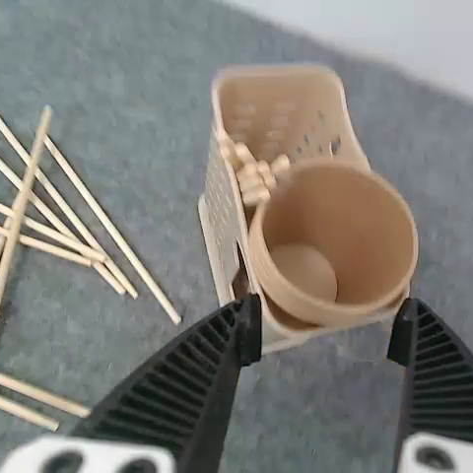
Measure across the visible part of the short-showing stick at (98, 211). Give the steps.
Real size ≈ 18.5 cm
Edge pixels: (45, 139), (179, 322)
Apparent size = √((179 − 45)² + (322 − 139)²) = 227 px
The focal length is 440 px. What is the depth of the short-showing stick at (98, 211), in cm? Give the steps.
Distance from the camera = focal length × real size / apparent size = 440 × 18.5 / 227 = 35.9 cm
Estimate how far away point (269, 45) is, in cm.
45.9
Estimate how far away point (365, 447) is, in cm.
34.7
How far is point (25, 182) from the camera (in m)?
0.340
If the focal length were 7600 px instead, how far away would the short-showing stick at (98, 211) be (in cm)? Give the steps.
Distance from the camera = focal length × real size / apparent size = 7600 × 18.5 / 227 = 619.4 cm
